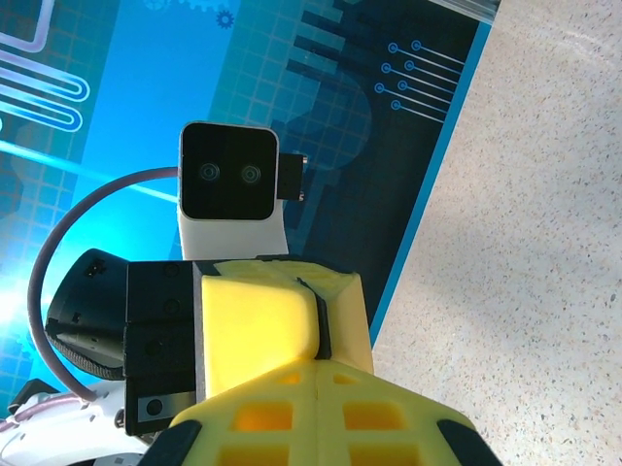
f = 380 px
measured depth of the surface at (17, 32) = 0.63 meters
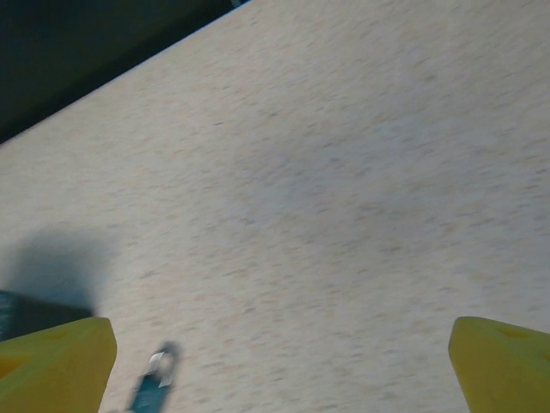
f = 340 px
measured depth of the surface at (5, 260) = 0.37 meters
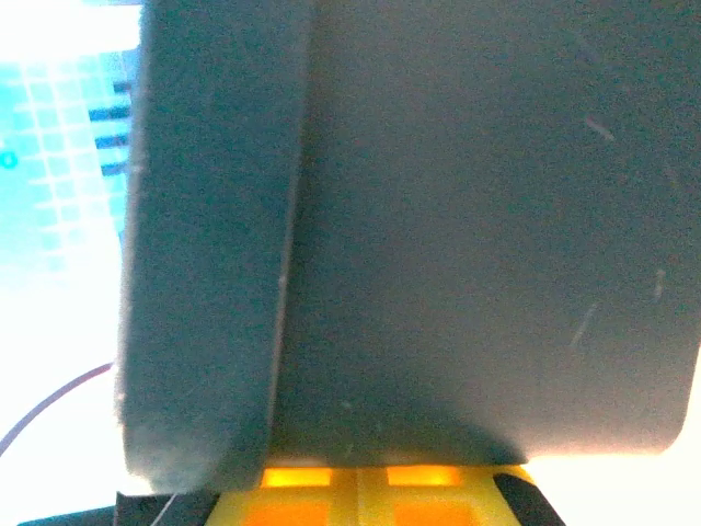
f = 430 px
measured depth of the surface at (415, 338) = 0.06 meters
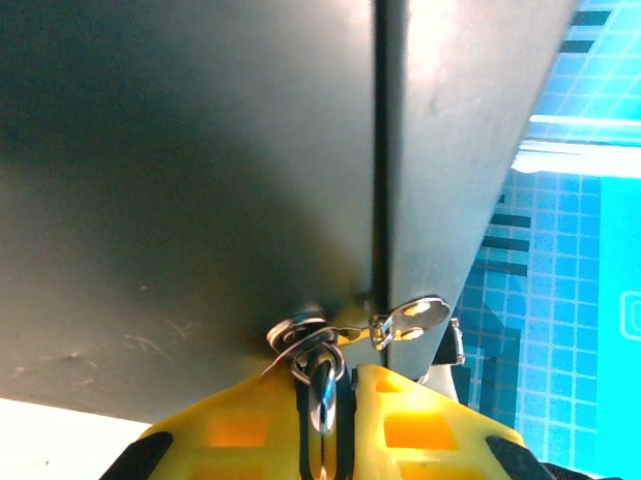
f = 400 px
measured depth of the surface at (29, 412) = 0.13 meters
